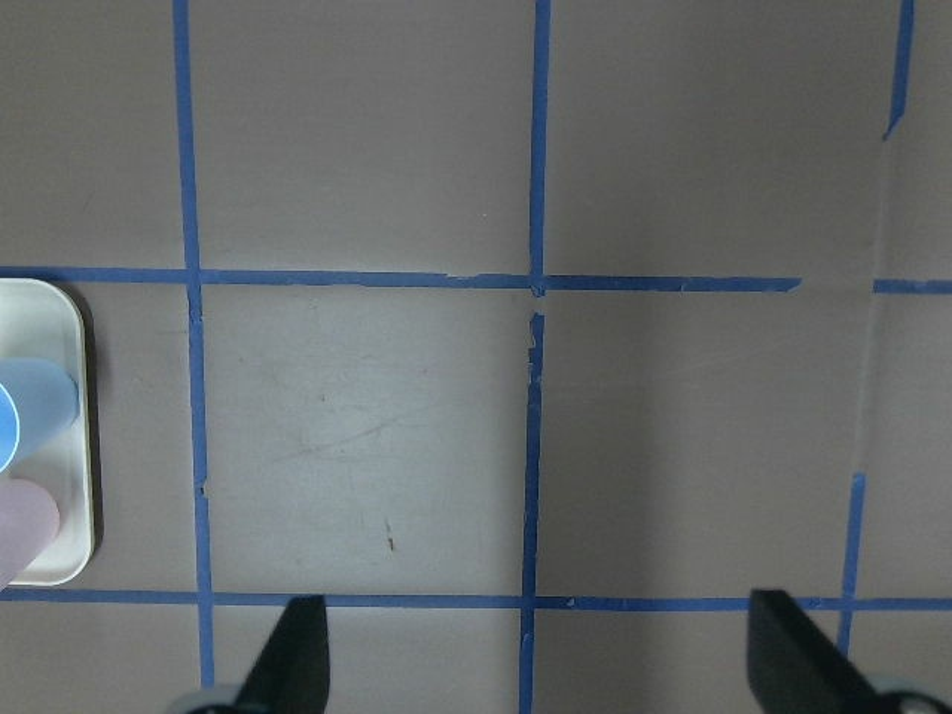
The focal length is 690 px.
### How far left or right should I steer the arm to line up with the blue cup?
That's 301 mm to the left.

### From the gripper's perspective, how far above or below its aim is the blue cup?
5 mm up in the wrist view.

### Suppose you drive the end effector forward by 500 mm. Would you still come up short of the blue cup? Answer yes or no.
no

